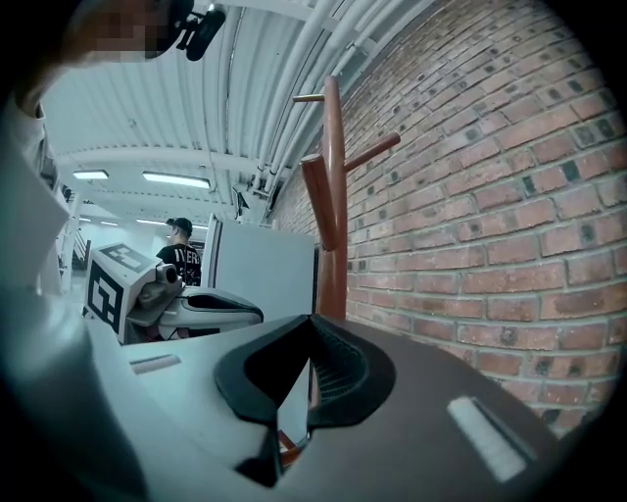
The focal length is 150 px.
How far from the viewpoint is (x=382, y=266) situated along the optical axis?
1.548 ft

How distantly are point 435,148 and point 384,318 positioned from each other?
547mm

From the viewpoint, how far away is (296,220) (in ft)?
4.597

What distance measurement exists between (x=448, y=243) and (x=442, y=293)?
0.123m

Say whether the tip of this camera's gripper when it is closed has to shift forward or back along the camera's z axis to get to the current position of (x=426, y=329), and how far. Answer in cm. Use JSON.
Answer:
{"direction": "forward", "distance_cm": 19.3}

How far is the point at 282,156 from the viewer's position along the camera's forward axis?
1456 millimetres

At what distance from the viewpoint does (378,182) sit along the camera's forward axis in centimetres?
51.8

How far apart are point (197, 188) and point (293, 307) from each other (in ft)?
11.811

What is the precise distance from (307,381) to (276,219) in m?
2.240

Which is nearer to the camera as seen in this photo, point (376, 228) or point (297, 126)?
point (376, 228)

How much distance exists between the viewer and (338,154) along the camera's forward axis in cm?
17.9

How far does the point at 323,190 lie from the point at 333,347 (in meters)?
0.114

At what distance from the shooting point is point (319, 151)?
1077mm

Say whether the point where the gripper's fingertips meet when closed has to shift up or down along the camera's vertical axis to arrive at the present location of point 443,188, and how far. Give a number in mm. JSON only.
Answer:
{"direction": "up", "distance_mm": 203}

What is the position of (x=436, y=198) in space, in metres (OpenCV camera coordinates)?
(0.329, -0.126, 0.319)

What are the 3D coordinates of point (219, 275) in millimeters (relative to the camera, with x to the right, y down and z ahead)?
(-413, 129, 581)

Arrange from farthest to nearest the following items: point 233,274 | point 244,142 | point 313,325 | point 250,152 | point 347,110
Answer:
point 250,152 > point 244,142 > point 347,110 > point 233,274 > point 313,325

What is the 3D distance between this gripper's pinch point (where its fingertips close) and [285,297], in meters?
0.646

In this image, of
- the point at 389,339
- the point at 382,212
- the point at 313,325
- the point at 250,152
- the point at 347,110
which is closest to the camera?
the point at 389,339

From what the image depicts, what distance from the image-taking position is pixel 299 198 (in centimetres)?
141.0

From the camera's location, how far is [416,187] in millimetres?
373

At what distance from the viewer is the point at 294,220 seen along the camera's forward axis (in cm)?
147.7

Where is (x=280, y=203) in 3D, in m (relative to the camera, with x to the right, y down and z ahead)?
(-0.530, -0.681, 2.298)

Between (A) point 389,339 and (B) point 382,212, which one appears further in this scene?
(B) point 382,212

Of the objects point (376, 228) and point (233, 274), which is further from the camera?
point (233, 274)

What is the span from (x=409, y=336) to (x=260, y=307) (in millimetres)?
604

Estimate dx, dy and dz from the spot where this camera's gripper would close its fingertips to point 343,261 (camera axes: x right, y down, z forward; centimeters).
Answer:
(3.8, -3.7, 4.7)
